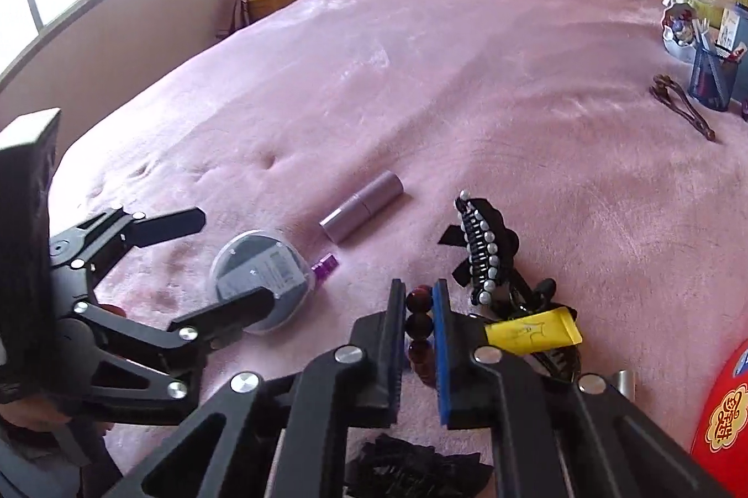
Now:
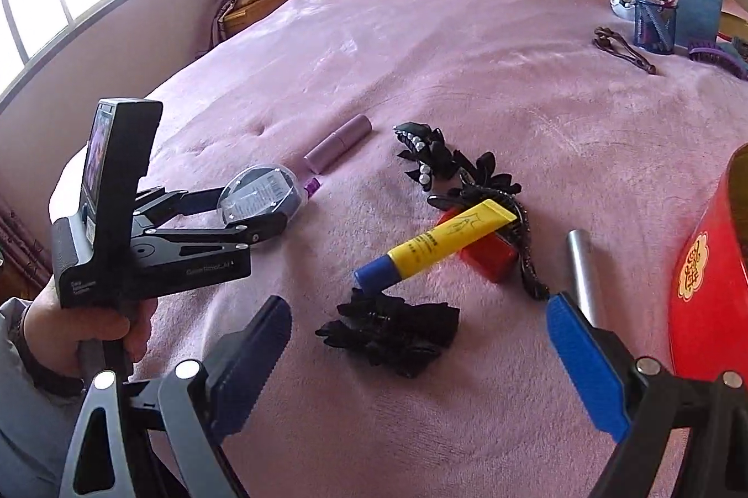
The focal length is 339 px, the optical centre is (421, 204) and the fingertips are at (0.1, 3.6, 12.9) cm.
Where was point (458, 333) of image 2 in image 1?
[487, 486]
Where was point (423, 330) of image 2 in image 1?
[451, 478]
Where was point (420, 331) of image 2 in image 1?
[447, 478]
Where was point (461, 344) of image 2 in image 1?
[487, 493]
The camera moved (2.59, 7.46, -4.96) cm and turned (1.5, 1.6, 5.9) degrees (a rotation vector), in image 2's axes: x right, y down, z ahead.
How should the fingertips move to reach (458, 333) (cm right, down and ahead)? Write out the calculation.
Match in image 1: (487, 486)
Lens distortion: too large to triangulate
Depth: about 18.0 cm
Right of the camera: about 2.1 cm
Down from the camera: about 7.2 cm
Offset = (right, down, depth) - fingertips = (2.1, 7.2, 18.0) - (0.1, 3.6, 12.9) = (2.0, 3.6, 5.1) cm
Is that point where the fingertips would close? no
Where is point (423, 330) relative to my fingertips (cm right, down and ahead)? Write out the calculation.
Match in image 1: (451, 478)
Lens distortion: too large to triangulate
Depth: about 17.4 cm
Right of the camera: about 0.1 cm
Down from the camera: about 6.8 cm
Offset = (right, down, depth) - fingertips = (0.1, 6.8, 17.4) - (0.1, 3.6, 12.9) = (0.0, 3.2, 4.5) cm
Is that point where the fingertips would close? no
